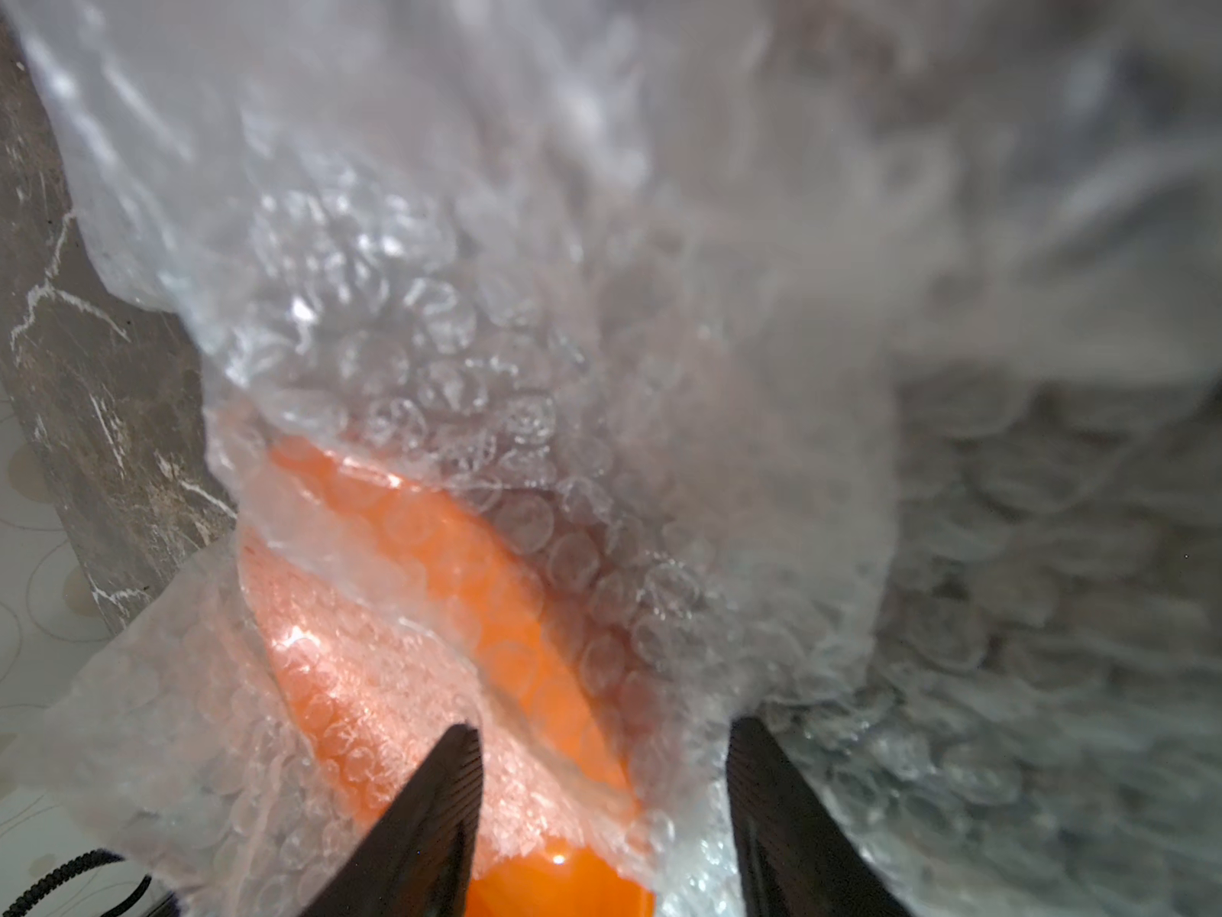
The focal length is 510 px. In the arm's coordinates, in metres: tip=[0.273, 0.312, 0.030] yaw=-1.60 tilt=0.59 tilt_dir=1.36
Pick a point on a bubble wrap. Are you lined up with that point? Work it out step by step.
Bubble wrap: pixel (909, 463)
Where the gripper would land: (607, 746)
Error right in the image ≈ 0.037 m
Error up in the image ≈ 0.055 m
Image right, in the arm's axes = (cos(yaw), sin(yaw)) = (cos(-1.60), sin(-1.60)) = (-0.029, -1.000)
Image up, in the arm's axes = (-sin(yaw), cos(yaw)) = (1.000, -0.029)
Move = error right × image right + error up × image up = 0.037 × (-0.029, -1.000) + 0.055 × (1.000, -0.029) = (0.054, -0.039) m
Goal = tip + move = (0.273, 0.312) + (0.054, -0.039) = (0.327, 0.273) m
Length of the move = √(0.054² + (-0.039)²) = 0.067 m
Lined up (within 0.02 m)? 0.067 ≥ 0.02, so no
